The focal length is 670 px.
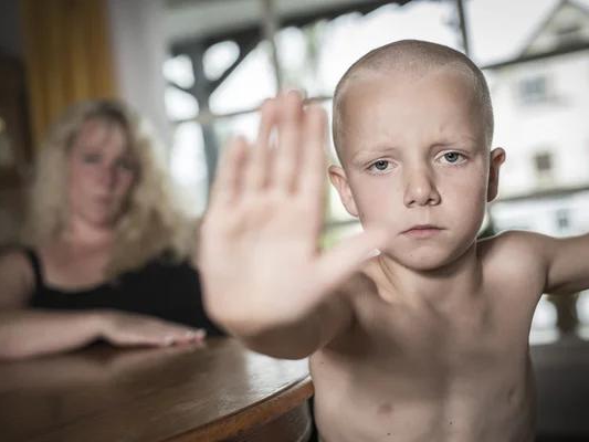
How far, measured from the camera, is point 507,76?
327 centimetres

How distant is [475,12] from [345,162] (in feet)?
8.88

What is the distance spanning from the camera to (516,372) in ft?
3.00

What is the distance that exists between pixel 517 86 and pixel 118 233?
2027 mm

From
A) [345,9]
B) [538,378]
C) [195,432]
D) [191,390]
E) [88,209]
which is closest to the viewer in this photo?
[195,432]

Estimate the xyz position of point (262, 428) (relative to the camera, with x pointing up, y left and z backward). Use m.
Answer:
(-0.29, 0.05, -0.95)

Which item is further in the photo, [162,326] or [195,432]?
[162,326]

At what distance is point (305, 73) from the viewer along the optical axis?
372 centimetres

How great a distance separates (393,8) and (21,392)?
2.86 meters

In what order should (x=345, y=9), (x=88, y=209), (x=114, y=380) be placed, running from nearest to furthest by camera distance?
(x=114, y=380) < (x=88, y=209) < (x=345, y=9)

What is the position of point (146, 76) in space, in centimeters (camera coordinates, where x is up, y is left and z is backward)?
(82, 84, -380)

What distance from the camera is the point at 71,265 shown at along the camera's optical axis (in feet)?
7.59

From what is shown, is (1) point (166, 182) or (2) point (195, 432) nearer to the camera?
(2) point (195, 432)

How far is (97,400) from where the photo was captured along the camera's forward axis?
111 centimetres

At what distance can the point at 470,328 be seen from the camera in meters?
0.89

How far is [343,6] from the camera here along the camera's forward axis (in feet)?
12.3

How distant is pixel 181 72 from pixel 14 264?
2.30 m

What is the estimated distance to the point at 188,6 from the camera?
4166 millimetres

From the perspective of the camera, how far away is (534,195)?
3.27 m

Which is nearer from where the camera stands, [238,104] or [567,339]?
[567,339]

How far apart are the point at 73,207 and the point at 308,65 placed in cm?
174

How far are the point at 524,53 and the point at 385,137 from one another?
280 cm

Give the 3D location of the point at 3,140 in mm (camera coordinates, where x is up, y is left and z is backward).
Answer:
(475, 1723, -3972)
